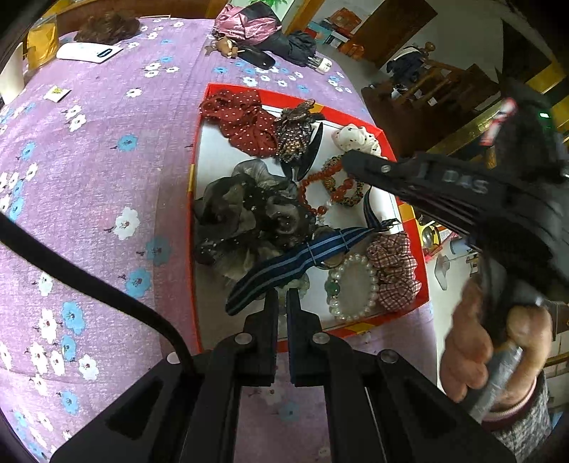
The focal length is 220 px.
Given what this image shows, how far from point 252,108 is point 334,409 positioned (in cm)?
24.1

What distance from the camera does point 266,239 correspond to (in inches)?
6.04

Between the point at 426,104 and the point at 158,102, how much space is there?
3.209 metres

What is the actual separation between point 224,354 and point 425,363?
315 millimetres

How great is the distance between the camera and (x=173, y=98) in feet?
0.649

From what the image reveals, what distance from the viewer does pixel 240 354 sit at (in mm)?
71

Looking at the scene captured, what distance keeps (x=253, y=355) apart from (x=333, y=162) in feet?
0.739

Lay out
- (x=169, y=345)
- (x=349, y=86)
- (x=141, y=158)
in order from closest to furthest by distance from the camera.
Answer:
(x=169, y=345) → (x=141, y=158) → (x=349, y=86)

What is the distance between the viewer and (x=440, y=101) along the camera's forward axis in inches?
74.50

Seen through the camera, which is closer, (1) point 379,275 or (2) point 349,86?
(1) point 379,275

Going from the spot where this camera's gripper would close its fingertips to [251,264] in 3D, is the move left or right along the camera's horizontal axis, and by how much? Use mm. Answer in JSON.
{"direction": "left", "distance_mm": 21}

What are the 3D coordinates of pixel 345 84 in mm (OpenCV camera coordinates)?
(139, -339, 382)

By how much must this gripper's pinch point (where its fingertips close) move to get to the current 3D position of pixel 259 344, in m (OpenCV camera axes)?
(-0.009, 0.006, -0.053)

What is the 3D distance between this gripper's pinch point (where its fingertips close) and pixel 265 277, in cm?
1.6

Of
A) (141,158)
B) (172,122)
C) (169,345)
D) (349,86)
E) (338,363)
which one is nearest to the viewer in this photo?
(338,363)

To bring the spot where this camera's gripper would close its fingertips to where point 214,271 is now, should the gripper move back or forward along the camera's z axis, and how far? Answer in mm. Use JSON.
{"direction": "forward", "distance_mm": 31}

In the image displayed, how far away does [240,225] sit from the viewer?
0.137m

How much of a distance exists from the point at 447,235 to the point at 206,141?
7.191ft

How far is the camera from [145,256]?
0.145 m

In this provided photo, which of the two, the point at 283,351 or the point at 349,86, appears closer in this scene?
the point at 283,351

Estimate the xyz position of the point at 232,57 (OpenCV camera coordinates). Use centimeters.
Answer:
(-8.6, -30.8, 27.0)

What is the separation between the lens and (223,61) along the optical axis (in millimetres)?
258

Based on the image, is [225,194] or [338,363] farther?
[225,194]

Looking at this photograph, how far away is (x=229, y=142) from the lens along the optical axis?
0.204m

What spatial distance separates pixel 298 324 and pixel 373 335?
165mm

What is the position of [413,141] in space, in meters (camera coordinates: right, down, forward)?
(1.352, -1.004, 1.803)

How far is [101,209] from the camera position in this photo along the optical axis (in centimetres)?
13.7
